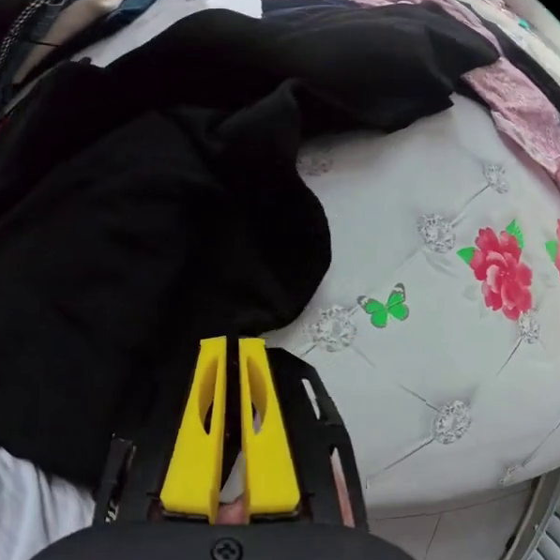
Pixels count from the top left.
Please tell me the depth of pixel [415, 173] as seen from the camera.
10 in.
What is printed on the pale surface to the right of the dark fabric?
It has a print of red flowers with green leaves, a green butterfly and sparkly gem shapes.
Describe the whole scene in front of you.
My yellow and black gripper is pointing at a large piece of black fabric spread over a pale, printed surface that looks like a bed. More fabrics, including a pink one, lie along the far side. Part of a light tiled floor shows at the lower right.
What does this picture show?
It shows my gripper with yellow jaws in front of a black cloth lying on a pale surface with a decorative print, with other fabrics behind it.
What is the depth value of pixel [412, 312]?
Its depth is about 9 in.
